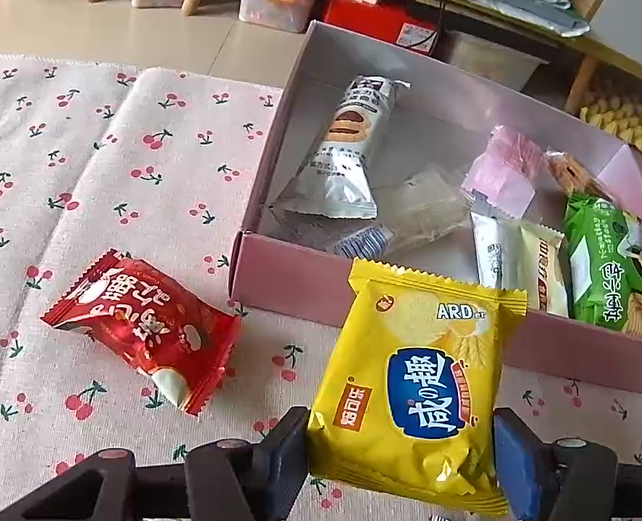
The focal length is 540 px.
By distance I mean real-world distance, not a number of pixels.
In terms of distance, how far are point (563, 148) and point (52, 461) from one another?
1.227 ft

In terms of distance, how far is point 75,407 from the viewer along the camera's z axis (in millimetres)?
191

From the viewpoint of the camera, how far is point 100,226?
0.247 metres

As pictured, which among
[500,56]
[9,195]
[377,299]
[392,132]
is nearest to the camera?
[377,299]

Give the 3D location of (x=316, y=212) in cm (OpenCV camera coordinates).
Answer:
(-0.2, -2.2, 25.0)

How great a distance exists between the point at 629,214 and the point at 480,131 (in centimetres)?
12.4

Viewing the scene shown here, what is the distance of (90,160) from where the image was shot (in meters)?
0.273

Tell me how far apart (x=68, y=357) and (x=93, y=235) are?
0.065 meters

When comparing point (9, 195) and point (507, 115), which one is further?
point (507, 115)

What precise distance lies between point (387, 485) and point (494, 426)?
0.103 ft

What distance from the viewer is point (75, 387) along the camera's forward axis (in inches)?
7.70

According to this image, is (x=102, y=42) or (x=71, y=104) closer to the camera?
(x=71, y=104)

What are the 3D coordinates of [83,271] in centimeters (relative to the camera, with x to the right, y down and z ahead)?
(-10.9, 0.4, 23.1)

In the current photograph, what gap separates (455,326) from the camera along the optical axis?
0.520ft

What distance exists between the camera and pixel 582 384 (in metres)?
0.258

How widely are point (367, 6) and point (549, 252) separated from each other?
83.3 centimetres

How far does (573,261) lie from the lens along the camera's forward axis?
0.295 meters

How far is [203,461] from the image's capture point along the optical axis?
0.312ft

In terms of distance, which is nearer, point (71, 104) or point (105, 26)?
point (71, 104)

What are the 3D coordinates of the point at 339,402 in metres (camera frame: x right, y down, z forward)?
(0.005, 0.037, 0.139)

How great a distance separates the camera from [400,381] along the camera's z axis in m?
0.144

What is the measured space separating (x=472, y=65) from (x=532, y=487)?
1110 mm

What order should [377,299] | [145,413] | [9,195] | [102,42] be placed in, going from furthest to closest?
1. [102,42]
2. [9,195]
3. [145,413]
4. [377,299]
